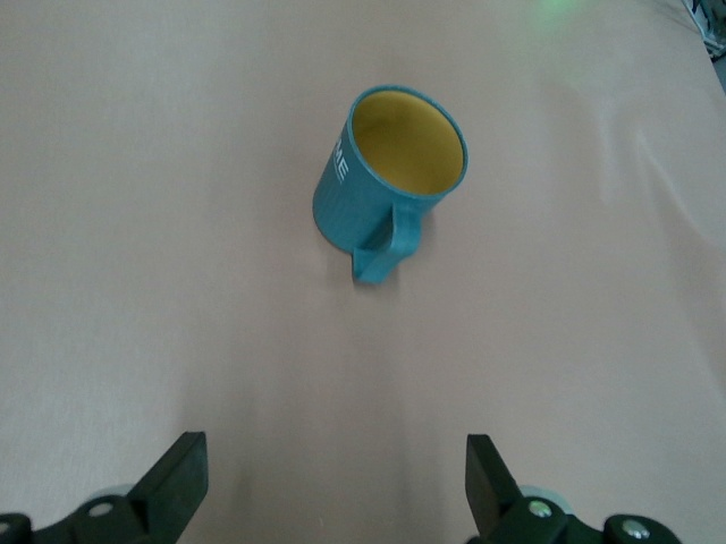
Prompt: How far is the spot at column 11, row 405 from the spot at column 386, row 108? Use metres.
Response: Around 0.267 m.

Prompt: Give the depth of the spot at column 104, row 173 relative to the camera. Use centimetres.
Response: Around 28.5 cm.

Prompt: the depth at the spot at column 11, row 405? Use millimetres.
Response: Around 223 mm.

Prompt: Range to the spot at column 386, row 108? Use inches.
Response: Around 11.1 in.

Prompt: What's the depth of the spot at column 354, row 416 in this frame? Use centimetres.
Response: Around 28.3 cm.

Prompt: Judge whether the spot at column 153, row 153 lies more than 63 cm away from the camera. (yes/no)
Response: No.

